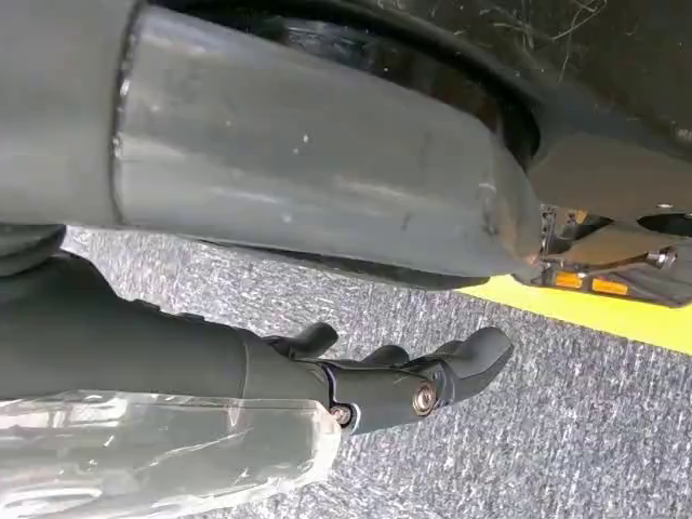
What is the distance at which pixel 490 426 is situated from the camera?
2.272 ft

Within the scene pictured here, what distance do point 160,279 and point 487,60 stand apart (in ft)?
4.109

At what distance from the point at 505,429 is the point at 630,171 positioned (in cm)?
62.4

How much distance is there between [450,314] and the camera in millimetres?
764

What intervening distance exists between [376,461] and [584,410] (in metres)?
0.355

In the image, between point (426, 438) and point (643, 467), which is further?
point (426, 438)

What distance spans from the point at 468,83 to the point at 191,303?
112.9 cm

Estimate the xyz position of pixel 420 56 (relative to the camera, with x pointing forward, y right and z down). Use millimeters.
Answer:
(96, 15, -42)

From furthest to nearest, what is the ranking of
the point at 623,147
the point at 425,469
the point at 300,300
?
the point at 300,300
the point at 425,469
the point at 623,147

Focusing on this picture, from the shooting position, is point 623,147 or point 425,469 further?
point 425,469

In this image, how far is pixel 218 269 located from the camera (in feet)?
3.653

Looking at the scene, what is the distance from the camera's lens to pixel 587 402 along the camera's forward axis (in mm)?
619

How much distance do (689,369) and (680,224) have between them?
1.472 feet

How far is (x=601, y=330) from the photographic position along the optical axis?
62.2cm

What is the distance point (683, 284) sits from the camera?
0.551 meters

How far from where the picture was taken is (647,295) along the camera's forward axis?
57.5cm

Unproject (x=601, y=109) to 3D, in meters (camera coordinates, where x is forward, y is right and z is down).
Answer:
(0.112, 0.064, -0.038)

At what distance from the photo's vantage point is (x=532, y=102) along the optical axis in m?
0.107

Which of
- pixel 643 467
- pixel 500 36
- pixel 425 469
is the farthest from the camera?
pixel 425 469

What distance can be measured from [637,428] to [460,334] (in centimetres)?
27.8

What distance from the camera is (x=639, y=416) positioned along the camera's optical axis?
579 millimetres

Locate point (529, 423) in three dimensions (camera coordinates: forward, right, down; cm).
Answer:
(66.0, 26.8, 24.0)

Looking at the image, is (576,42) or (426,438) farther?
(426,438)
